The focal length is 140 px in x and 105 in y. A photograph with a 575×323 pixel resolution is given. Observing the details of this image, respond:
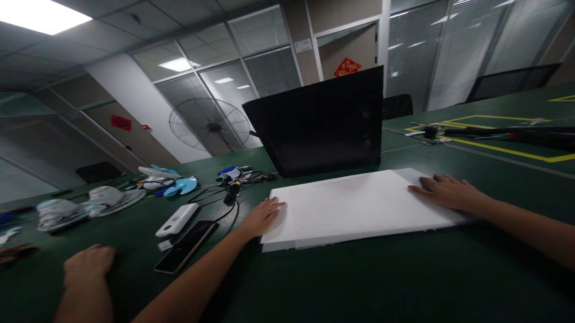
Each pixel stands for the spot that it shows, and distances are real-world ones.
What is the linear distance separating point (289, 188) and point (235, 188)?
0.277 m

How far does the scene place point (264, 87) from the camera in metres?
2.715

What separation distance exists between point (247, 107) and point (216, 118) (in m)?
1.434

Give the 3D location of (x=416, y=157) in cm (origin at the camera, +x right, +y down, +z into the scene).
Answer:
(51.1, -1.5, 56.9)

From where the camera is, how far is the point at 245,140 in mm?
3355

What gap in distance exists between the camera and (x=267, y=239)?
13.62 inches

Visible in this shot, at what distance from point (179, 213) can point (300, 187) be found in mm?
479

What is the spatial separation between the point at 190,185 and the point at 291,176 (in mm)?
588

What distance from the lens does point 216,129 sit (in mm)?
1734

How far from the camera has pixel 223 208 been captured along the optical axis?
532 mm

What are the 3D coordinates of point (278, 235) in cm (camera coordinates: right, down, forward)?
(-3.0, 25.0, 35.0)

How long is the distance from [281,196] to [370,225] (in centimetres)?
29.1

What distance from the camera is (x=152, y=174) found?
2.947 ft

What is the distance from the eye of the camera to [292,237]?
33.4 centimetres

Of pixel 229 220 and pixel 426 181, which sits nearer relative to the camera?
pixel 426 181

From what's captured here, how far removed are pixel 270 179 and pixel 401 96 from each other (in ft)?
6.338

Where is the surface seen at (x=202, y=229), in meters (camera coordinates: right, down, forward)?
(-0.273, 0.286, 0.435)

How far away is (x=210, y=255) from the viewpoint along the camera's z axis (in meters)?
0.307

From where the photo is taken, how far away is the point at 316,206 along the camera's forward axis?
407 mm
